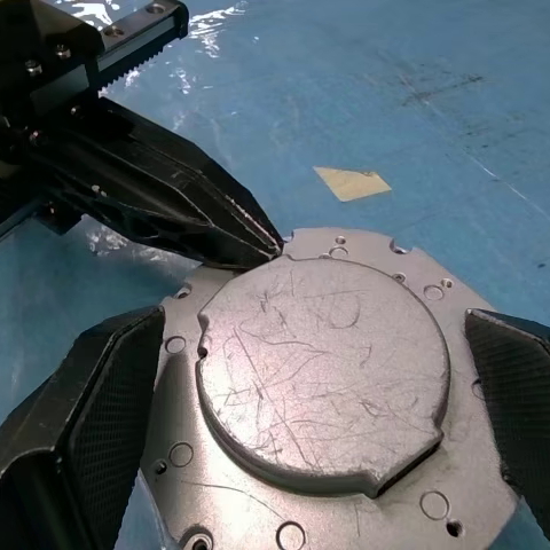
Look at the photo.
Input: How big is the small pale scrap along its longest side? Reply in plain English.
Output: close to 1.1 inches
Input: Need depth of the small pale scrap from the camera. Reply in plain English.
Output: Maybe 8.0 inches.
